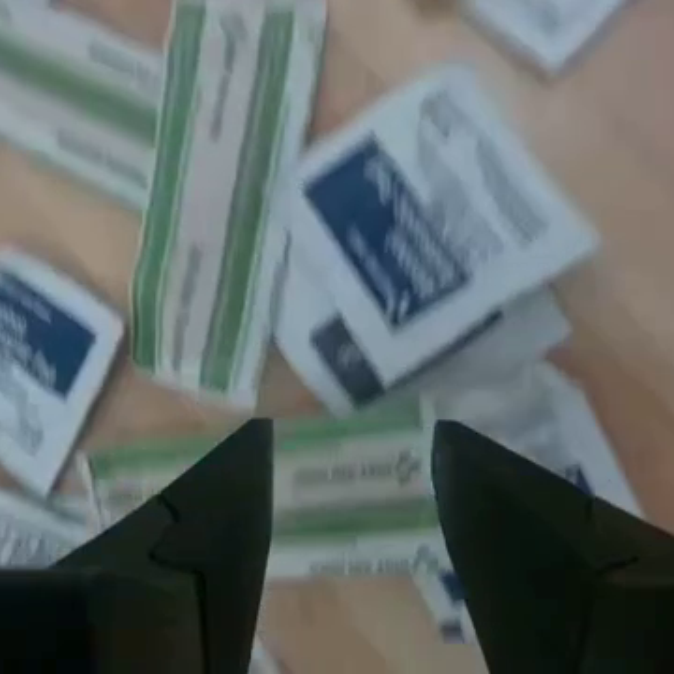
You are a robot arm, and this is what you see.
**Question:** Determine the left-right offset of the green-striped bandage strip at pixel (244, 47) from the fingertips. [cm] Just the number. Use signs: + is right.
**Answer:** -2.3

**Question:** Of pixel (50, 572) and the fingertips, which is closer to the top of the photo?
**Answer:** the fingertips

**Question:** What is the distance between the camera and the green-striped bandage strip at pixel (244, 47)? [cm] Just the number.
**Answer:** 13.3

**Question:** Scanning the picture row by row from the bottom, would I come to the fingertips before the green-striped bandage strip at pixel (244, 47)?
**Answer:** yes

